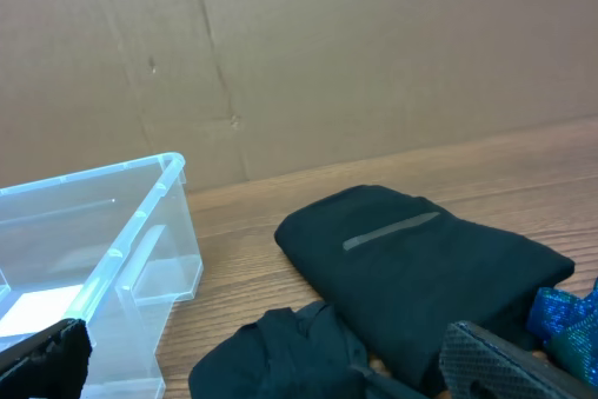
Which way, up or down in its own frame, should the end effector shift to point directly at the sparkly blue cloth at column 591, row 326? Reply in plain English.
Move the gripper down.
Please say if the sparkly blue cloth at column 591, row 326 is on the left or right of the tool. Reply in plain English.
right
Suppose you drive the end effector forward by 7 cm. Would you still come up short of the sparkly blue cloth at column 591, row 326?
yes
